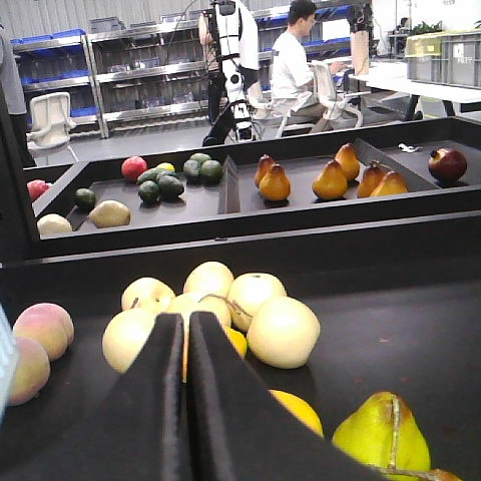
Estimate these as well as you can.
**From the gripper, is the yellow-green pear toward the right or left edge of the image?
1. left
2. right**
2

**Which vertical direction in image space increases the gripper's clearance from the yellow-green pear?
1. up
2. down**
1

